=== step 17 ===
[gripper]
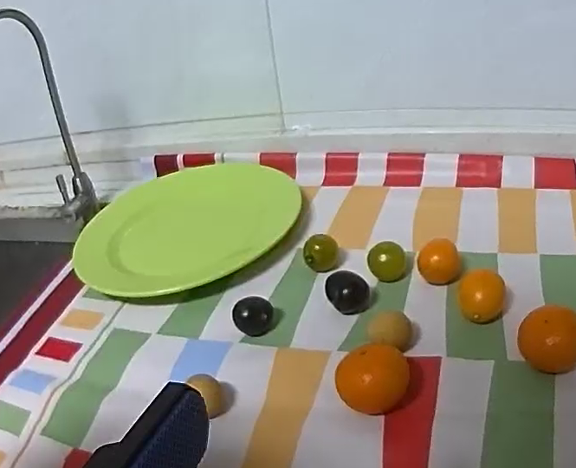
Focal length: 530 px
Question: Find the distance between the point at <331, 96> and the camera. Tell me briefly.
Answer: Approximately 525 millimeters.

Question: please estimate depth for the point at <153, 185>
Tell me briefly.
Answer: 557 millimeters from the camera.

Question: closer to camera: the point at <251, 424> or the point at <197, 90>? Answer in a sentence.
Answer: The nearer one is the point at <251, 424>.

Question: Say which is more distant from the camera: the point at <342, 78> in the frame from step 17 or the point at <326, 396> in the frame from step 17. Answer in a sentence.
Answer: The point at <342, 78> in the frame from step 17, it's more distant.

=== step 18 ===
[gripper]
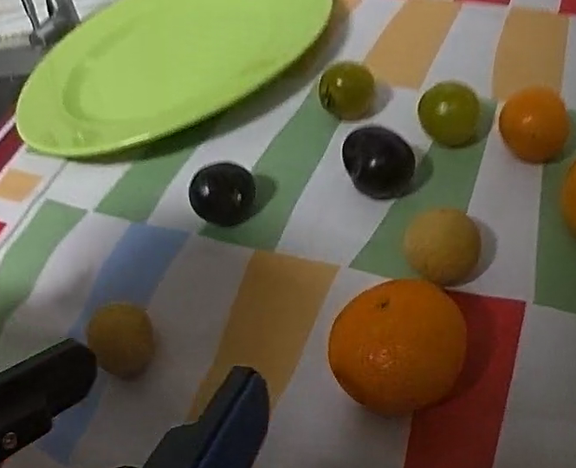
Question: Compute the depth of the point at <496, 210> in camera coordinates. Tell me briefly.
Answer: About 198 millimeters from the camera.

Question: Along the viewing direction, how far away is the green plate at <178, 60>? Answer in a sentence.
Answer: That's 325 millimeters.

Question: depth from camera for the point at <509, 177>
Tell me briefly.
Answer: Somewhere near 207 millimeters.

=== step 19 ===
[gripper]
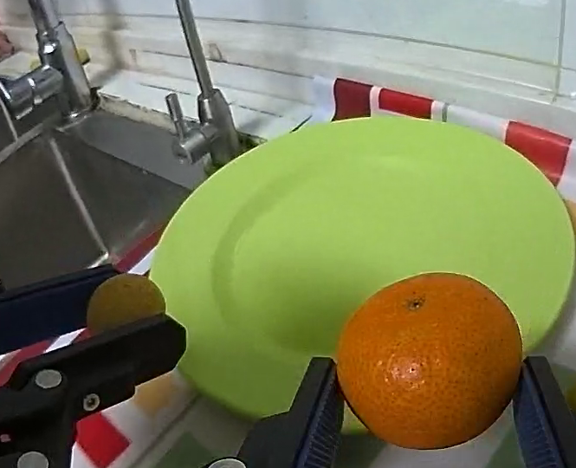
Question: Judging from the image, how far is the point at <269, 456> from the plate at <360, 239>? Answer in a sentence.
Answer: The distance is about 205 millimeters.

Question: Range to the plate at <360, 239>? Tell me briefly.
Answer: Somewhere near 282 millimeters.

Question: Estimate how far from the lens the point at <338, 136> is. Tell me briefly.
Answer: Roughly 340 millimeters from the viewpoint.

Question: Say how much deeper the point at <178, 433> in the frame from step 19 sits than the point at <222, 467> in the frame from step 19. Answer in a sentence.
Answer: It's 145 millimeters deeper.

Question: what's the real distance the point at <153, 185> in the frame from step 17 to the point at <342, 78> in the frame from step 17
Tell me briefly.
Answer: Roughly 225 millimeters.

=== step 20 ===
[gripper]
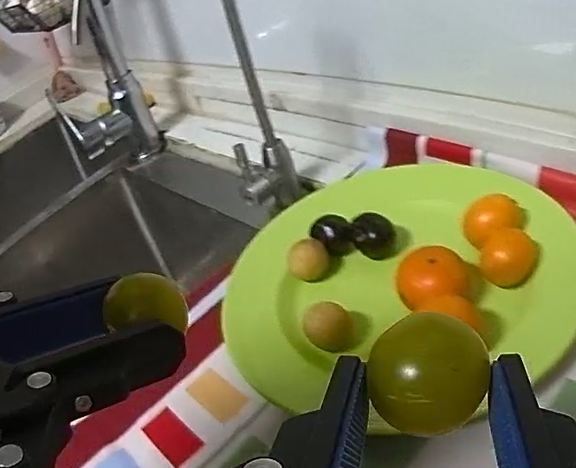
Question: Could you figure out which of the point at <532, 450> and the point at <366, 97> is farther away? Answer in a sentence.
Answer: The point at <366, 97> is more distant.

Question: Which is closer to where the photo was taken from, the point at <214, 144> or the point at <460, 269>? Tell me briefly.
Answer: The point at <460, 269>.

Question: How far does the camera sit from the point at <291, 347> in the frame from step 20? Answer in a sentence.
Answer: That's 293 millimeters.

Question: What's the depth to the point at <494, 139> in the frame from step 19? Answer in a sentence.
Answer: It's about 295 millimeters away.

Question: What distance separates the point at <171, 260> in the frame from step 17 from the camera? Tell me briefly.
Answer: Depth: 453 millimeters.

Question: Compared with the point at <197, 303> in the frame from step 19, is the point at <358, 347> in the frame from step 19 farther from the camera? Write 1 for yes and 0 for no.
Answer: 0

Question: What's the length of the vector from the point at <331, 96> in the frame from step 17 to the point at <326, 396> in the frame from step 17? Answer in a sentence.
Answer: I'd say 323 millimeters.

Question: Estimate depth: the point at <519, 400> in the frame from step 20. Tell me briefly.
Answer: About 92 millimeters from the camera.

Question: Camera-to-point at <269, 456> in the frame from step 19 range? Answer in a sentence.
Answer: The camera is 84 millimeters from the point at <269, 456> in the frame from step 19.

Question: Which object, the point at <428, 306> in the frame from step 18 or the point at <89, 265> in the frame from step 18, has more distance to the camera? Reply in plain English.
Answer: The point at <89, 265> in the frame from step 18, by depth.

